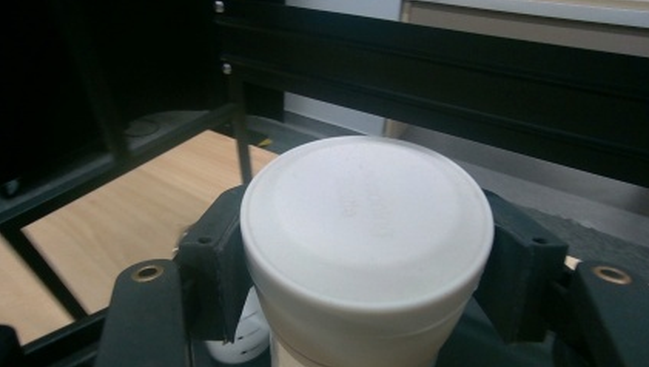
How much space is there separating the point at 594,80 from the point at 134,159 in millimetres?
298

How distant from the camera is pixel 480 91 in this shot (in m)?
0.200

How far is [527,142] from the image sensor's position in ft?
0.670

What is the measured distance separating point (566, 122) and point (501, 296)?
157 mm

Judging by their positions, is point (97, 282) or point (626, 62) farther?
point (97, 282)

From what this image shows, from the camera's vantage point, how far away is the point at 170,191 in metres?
0.468

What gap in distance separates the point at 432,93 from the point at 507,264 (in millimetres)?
163

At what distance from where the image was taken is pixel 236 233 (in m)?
0.079

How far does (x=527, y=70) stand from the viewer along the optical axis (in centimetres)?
18.2

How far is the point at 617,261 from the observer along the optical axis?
125.4cm

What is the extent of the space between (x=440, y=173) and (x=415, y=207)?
0.048ft

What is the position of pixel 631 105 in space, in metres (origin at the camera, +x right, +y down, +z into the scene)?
(0.155, -0.039, 0.168)

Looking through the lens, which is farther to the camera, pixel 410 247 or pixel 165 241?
pixel 165 241

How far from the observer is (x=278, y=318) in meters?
0.073

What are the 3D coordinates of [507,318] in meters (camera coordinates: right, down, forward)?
(0.042, 0.031, 0.077)

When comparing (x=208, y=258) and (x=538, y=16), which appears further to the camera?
(x=538, y=16)

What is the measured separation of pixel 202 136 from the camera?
1.970ft
